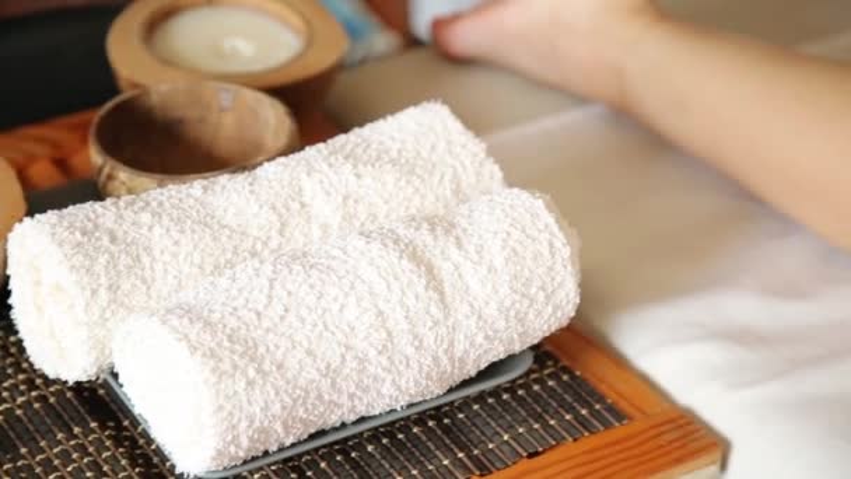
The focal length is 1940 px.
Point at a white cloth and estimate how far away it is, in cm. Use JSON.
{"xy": [349, 328], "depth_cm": 84.2}
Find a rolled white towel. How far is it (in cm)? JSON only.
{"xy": [227, 230], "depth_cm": 89.3}
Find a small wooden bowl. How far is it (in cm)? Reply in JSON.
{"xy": [185, 135], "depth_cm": 102.0}
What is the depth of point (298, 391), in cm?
83.2
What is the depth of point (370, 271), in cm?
85.7
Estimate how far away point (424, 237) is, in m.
0.875
